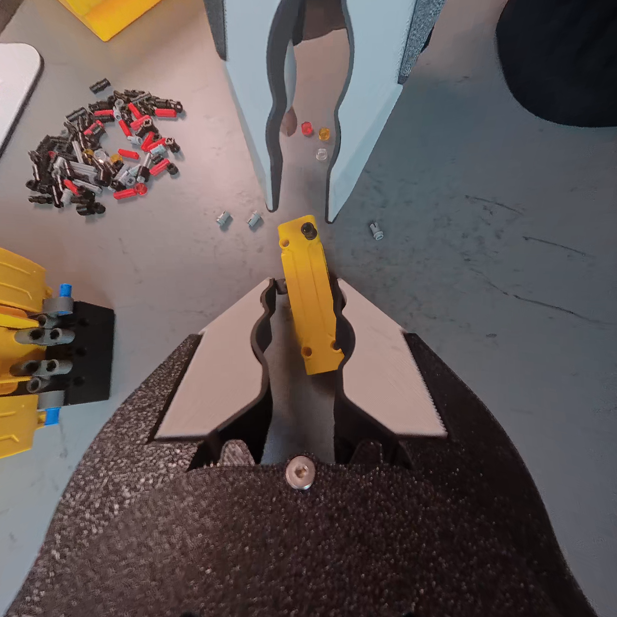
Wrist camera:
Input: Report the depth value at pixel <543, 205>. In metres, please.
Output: 0.155 metres
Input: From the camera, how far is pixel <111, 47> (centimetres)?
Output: 22.8 centimetres
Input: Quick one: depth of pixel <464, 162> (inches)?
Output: 6.6 inches
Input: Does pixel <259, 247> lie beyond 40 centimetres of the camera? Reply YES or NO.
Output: NO
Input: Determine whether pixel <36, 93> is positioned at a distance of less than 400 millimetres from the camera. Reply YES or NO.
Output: YES
